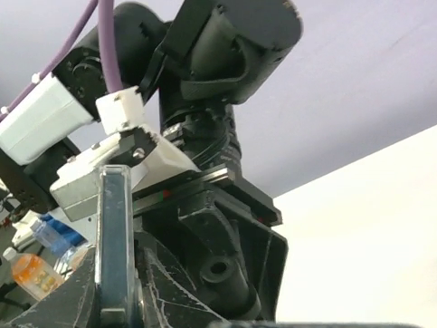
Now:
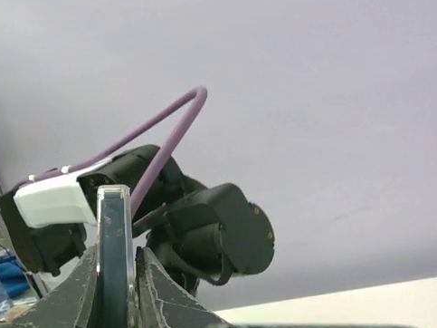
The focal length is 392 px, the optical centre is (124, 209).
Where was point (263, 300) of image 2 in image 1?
[328, 172]
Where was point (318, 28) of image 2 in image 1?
out of view
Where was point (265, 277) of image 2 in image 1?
[322, 146]
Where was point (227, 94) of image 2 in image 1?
out of view
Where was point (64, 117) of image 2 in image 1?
[43, 44]
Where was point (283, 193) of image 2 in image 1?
[315, 39]
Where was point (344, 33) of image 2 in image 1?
out of view
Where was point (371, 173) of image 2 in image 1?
out of view
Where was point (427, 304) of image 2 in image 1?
out of view
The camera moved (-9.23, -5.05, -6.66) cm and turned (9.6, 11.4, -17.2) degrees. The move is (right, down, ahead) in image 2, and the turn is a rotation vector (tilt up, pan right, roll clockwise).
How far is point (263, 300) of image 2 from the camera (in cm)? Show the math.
Same point in image 1: (328, 172)
Lens distortion: small
Without the rotation = (328, 172) rotated by (-9.6, -11.4, 17.2) degrees = (232, 284)
Parallax in x = 232 - 263 = -31 px
Pixels from centre = 232 - 124 = 108 px
Depth = (focal length · move right - pixels from centre · move ahead) / parallax = (392 · (-9.23) - 108 · (-6.66)) / (-31) = (-3618.16 - (-719.28)) / (-31) = -2898.88 / (-31) = 93.5 cm
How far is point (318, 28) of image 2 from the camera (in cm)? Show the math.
Same point in image 1: out of view, so can't triangulate
Estimated depth ≈ 66.4 cm
